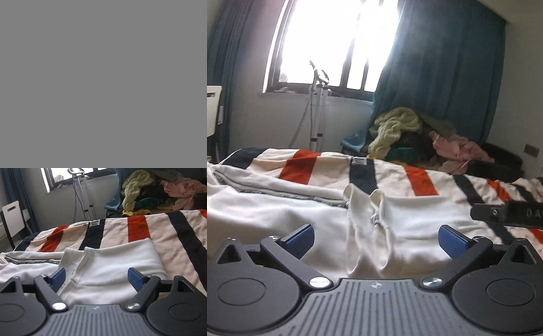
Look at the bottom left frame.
depth to the surface at 157,176: 121 centimeters
camera range to the surface at 123,176: 139 centimeters
measured depth of the white chair at 12,221: 122 centimeters
range offset the surface at 103,227 behind the surface at 157,269: 35 centimeters
farther from viewpoint the surface at 189,234 vs the surface at 36,249: the surface at 36,249
camera depth of the surface at 83,265: 38 centimeters
the surface at 36,249 / the white chair at 12,221 distance: 105 centimeters
